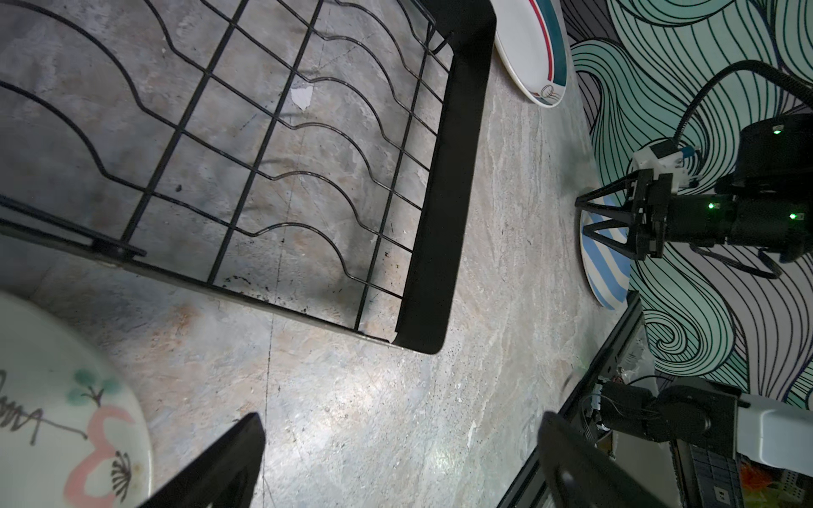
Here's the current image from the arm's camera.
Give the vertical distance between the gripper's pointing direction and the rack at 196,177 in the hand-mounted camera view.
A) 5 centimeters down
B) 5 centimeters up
B
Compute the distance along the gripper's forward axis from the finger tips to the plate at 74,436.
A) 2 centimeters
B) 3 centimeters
A
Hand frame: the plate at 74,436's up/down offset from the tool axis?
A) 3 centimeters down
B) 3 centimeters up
A
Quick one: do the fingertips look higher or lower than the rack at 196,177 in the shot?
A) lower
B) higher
A
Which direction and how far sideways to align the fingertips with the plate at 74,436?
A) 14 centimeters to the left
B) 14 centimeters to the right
A
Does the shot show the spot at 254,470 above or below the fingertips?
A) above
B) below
B
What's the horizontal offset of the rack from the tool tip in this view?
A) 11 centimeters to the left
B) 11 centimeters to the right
A
